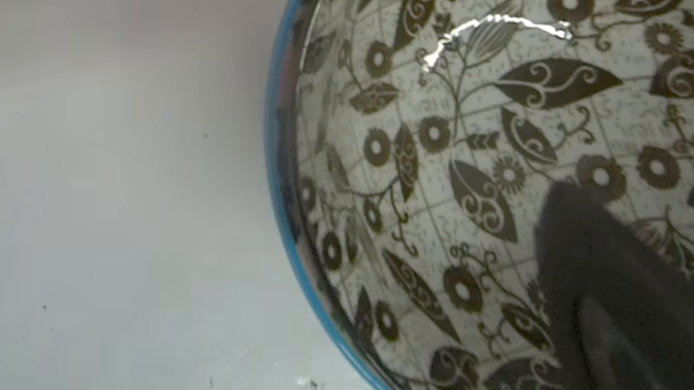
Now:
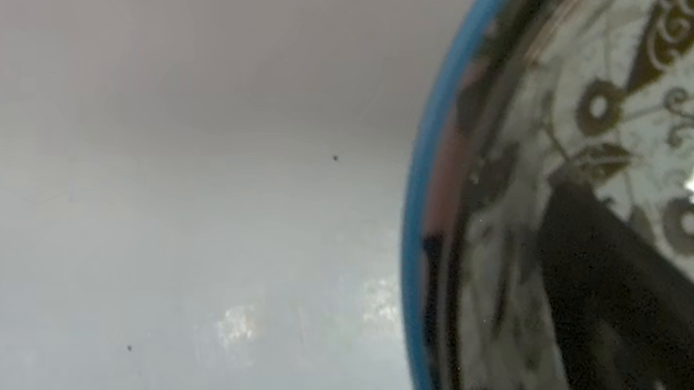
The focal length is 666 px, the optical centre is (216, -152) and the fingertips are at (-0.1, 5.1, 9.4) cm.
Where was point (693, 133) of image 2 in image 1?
[432, 77]
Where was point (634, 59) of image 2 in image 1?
[396, 29]
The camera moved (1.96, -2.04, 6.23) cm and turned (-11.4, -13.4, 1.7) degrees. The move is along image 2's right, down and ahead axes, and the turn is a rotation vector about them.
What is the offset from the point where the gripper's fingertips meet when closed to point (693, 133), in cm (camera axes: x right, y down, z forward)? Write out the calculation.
Match in image 1: (432, 77)
Lens distortion: small
Corrected for the turn = (432, 77) rotated by (11.4, 13.4, -1.7) degrees = (612, -56)
Shift in y = -56 − 133 = -189 px
Pixels from centre = -56 − (-152) = 96 px
Depth = (focal length × move down − pixels from centre × move ahead) / shift = (666 × (-2.04) − 96 × 6.23) / (-189) = (-1358.64 − 598.08) / (-189) = -1956.72 / (-189) = 10.4 cm
Right of the camera ≈ 7.5 cm
Down from the camera ≈ 4.2 cm
Offset = (right, down, depth) − fingertips = (7.5, 4.2, 10.4) − (-0.1, 5.1, 9.4) = (7.6, -0.9, 1.0) cm
Would closing now pinch that exact spot? no
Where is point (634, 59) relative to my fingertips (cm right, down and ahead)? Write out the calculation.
Match in image 1: (396, 29)
Lens distortion: small
Corrected for the turn = (396, 29) rotated by (11.4, 13.4, -1.7) degrees = (572, -106)
Shift in y = -106 − 59 = -165 px
Pixels from centre = -106 − (-152) = 46 px
Depth = (focal length × move down − pixels from centre × move ahead) / shift = (666 × (-2.04) − 46 × 6.23) / (-165) = (-1358.64 − 286.58) / (-165) = -1645.22 / (-165) = 10.0 cm
Right of the camera ≈ 6.3 cm
Down from the camera ≈ 3.0 cm
Offset = (right, down, depth) − fingertips = (6.3, 3.0, 10.0) − (-0.1, 5.1, 9.4) = (6.4, -2.1, 0.6) cm
Would closing now pinch that exact spot? no
